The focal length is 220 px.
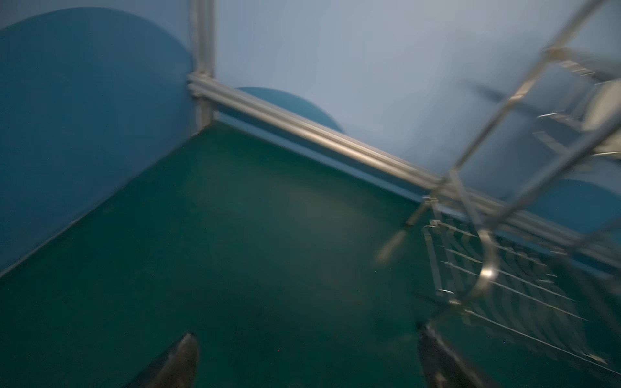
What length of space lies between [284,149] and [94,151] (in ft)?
1.175

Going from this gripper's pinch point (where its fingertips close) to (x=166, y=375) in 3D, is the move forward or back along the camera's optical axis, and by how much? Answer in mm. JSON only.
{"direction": "back", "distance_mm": 21}

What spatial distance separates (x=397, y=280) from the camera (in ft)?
1.282

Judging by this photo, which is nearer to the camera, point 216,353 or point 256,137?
point 216,353

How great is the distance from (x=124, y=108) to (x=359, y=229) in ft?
1.524

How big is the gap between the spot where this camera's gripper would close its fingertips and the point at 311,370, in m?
0.210

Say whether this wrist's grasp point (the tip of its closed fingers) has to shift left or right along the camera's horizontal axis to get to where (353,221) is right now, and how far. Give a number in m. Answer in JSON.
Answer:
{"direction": "right", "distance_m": 0.101}

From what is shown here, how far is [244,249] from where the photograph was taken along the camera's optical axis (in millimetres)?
339

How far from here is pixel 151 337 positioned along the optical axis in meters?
0.238

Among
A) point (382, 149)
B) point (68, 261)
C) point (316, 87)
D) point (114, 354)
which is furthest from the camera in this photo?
point (382, 149)

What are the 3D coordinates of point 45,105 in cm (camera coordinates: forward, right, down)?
(27.7, -32.8, -13.0)

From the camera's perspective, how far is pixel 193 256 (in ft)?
1.011

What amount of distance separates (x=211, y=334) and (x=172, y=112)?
1.389 feet

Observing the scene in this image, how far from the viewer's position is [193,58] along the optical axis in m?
0.457

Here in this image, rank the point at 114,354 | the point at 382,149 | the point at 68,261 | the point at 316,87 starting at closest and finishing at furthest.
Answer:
1. the point at 114,354
2. the point at 68,261
3. the point at 316,87
4. the point at 382,149

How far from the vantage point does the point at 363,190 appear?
1.792 ft

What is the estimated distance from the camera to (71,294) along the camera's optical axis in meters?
0.240

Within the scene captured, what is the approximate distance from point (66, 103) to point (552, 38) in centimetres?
74.2

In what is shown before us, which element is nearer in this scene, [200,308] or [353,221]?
[200,308]

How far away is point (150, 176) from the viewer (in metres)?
0.377

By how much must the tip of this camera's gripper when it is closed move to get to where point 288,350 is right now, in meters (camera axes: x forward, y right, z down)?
(0.175, -0.021, 0.106)

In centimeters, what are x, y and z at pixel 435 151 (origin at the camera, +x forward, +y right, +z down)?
(50.4, 30.1, -13.5)

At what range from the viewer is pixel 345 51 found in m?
0.427

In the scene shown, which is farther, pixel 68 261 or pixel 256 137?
pixel 256 137

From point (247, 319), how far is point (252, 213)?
0.170m

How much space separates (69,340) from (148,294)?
0.071 m

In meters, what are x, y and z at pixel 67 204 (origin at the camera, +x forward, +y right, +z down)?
(0.305, -0.333, -0.015)
